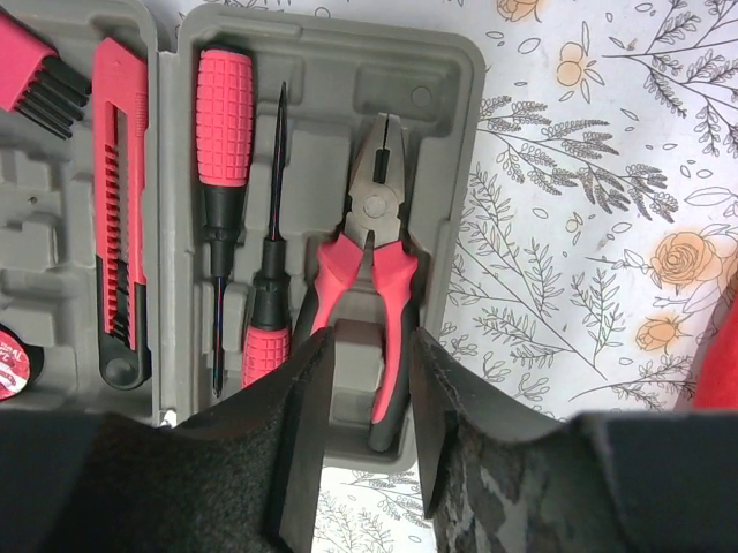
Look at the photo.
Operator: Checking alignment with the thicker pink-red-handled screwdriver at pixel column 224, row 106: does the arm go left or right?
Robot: Left.
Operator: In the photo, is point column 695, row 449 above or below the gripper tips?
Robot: Below.
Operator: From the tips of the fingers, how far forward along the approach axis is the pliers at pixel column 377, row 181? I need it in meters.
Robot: About 0.074 m.
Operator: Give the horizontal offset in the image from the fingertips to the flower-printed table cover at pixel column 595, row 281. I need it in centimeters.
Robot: 10.9 cm right.
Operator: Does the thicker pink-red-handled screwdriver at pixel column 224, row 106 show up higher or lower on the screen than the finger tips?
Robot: Higher.
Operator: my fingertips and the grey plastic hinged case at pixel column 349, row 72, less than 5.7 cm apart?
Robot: No.
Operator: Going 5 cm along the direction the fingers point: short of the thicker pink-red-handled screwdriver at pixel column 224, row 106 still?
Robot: Yes.
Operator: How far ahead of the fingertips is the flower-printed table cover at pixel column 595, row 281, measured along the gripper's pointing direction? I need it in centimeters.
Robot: About 6.0 cm.
